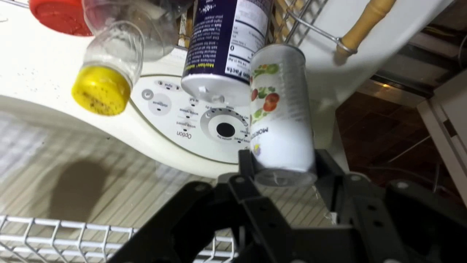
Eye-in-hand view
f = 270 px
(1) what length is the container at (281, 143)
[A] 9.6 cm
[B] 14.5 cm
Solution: [A] 9.6 cm
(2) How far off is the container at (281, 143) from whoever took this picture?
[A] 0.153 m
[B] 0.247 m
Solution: [A] 0.153 m
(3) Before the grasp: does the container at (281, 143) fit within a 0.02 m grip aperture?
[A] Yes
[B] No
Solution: [B] No
